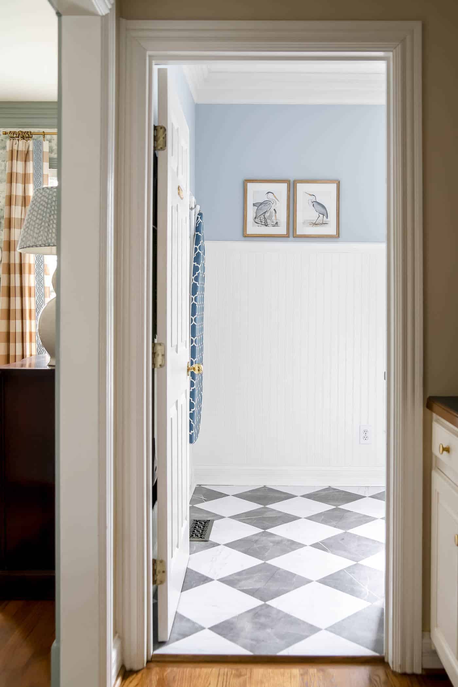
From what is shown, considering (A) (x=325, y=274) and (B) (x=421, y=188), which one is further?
(A) (x=325, y=274)

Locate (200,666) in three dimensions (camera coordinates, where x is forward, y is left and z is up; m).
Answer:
(1.84, 0.10, -1.10)

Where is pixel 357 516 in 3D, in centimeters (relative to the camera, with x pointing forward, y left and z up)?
(320, -76, -103)

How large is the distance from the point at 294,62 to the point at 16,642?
89.8 inches

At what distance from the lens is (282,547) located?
9.11 feet

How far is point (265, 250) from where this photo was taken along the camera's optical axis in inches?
146

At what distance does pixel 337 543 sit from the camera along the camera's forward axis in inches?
111

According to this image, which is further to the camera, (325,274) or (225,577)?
(325,274)

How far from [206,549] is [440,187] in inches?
79.1

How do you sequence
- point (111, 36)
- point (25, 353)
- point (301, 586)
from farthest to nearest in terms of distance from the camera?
point (25, 353) > point (301, 586) > point (111, 36)

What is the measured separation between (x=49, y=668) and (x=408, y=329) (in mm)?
1668

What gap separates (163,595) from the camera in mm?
1948

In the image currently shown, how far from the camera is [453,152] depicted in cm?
180

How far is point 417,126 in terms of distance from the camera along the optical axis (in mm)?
1781

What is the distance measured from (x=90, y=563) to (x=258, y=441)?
2.23 metres

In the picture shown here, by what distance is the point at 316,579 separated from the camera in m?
2.45

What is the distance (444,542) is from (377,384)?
217 cm

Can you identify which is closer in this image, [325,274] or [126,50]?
[126,50]

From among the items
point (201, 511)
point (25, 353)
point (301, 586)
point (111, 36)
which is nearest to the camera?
point (111, 36)

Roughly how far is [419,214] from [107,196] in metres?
1.01

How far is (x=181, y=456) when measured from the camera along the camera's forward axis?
2379 mm

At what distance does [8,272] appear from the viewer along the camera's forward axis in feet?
13.0

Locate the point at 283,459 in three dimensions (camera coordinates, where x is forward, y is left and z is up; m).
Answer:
(3.78, -0.38, -0.81)
